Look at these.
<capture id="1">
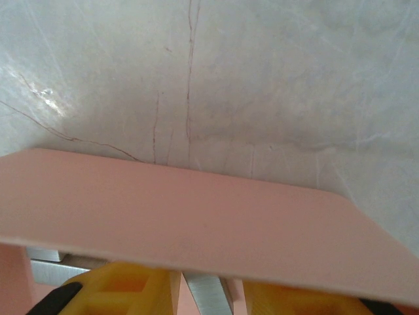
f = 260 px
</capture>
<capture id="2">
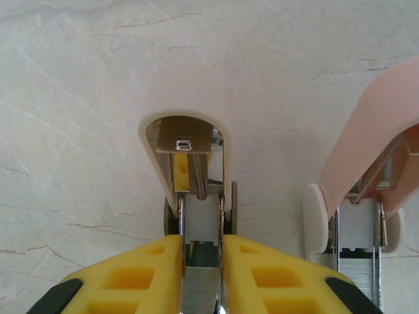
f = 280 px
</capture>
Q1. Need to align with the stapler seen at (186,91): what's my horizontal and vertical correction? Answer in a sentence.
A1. The gripper is lined up with the stapler seen at (186,91) once it moves 0.4 cm to the left and 5.7 cm up.

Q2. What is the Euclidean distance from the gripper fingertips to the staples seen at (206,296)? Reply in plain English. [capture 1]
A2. Straight-line range from the fingertips to the staples seen at (206,296): 1.6 cm.

